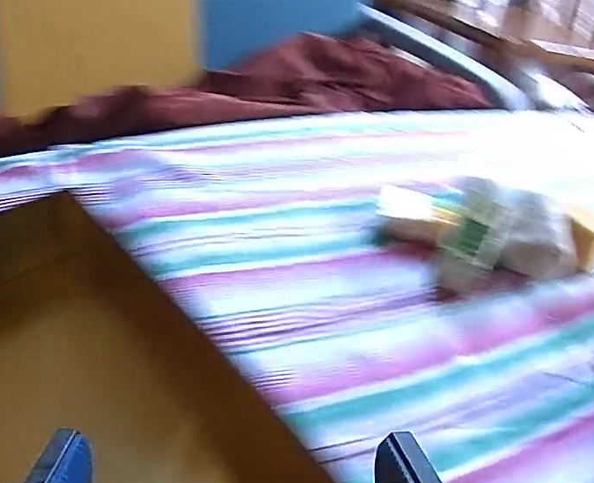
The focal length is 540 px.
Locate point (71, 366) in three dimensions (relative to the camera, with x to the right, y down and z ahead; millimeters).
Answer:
(-123, 68, 269)

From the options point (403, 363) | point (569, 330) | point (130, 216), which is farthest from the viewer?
point (130, 216)

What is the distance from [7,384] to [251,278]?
0.17 meters

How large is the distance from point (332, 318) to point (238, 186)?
16.1cm

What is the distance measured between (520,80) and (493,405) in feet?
3.73

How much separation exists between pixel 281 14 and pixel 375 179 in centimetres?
67.6

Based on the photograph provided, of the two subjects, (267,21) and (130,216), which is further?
(267,21)

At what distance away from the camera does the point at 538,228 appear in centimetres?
37.7

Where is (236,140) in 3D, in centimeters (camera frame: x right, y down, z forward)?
(-5.7, -9.8, 50.9)

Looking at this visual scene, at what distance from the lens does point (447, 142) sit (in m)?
0.57

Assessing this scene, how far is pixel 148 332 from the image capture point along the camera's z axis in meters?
0.29

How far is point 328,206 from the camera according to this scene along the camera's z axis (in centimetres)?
43.1

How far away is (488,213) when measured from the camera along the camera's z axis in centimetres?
36.9

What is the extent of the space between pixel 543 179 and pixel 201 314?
41.6cm

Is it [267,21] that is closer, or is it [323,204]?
[323,204]

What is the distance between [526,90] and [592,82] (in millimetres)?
181

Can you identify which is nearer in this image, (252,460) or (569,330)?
(252,460)

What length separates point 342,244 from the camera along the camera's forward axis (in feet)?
1.29

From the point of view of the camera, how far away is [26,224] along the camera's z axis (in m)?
0.30

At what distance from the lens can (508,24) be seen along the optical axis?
1.19 metres

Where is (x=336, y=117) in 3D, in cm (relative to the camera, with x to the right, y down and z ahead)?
(4.5, -13.8, 58.6)

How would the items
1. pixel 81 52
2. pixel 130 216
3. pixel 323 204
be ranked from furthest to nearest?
pixel 81 52, pixel 323 204, pixel 130 216

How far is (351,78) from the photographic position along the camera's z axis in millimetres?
768
